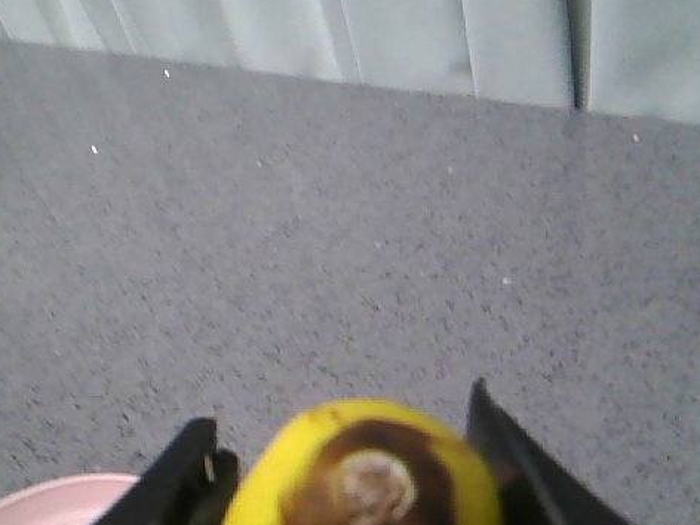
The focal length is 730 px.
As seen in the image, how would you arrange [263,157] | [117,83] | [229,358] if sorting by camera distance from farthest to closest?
[117,83] → [263,157] → [229,358]

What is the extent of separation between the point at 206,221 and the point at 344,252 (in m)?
0.13

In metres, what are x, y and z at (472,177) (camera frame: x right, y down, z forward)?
(0.090, -0.063, 0.543)

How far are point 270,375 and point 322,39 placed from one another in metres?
0.36

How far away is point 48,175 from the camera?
668 mm

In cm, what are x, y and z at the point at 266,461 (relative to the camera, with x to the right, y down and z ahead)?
(-1.1, 2.6, 9.4)

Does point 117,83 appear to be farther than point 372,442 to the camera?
Yes

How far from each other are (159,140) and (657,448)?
0.50m

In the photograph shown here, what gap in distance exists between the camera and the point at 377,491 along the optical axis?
80mm

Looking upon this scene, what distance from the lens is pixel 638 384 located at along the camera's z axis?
1.254 feet

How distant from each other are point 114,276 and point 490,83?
33.4 centimetres

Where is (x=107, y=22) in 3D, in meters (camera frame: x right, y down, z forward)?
(-0.274, -0.270, 0.827)

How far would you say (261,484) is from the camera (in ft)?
0.29

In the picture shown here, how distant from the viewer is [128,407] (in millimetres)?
438

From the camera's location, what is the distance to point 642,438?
359 millimetres

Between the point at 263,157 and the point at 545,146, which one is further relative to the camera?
the point at 263,157

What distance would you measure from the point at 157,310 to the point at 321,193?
15.4cm

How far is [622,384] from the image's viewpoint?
38.4 centimetres

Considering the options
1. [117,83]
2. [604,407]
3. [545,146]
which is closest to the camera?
[604,407]

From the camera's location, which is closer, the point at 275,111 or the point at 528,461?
the point at 528,461

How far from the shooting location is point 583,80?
22.29 inches

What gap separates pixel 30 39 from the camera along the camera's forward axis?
3.081ft

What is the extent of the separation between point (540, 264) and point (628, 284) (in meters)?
0.05
